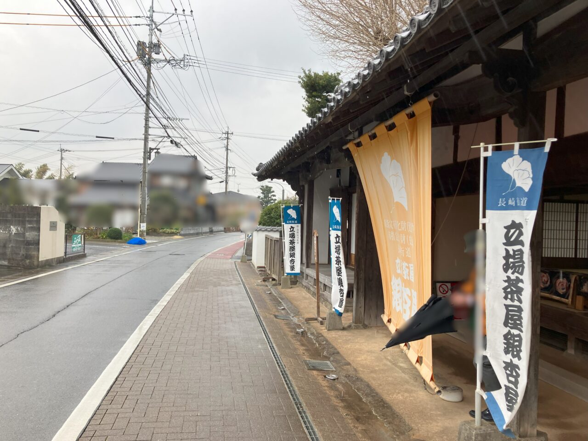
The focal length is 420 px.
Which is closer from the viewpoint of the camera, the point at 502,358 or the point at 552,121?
the point at 502,358

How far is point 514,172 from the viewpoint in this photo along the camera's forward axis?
3.43 meters

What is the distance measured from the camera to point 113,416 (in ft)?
14.0

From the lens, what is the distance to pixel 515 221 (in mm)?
3396

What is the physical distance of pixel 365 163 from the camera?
21.3 feet

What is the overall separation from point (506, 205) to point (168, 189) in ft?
147

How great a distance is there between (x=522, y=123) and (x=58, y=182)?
111 ft

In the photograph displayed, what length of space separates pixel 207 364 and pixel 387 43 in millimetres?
10379

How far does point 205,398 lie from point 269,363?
158cm

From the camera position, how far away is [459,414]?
4777 millimetres

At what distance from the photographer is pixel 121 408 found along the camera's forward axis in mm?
4453

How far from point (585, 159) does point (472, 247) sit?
6.50 feet

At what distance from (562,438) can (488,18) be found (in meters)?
4.02

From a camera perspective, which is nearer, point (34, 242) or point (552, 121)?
point (552, 121)

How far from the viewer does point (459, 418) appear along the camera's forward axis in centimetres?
469

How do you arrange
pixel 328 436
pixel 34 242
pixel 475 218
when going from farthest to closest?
pixel 34 242 > pixel 475 218 > pixel 328 436

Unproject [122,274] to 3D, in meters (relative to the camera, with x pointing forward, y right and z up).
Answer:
(15.84, -6.45, -2.03)

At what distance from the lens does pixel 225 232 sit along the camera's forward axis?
67.6m

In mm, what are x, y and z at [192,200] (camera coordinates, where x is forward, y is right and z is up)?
(46531, -11237, 2207)

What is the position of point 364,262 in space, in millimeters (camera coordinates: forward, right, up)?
(8203, 1373, -809)

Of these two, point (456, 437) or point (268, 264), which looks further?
point (268, 264)

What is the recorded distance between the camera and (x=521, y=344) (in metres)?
3.40

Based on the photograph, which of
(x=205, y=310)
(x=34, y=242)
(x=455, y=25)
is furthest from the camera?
(x=34, y=242)
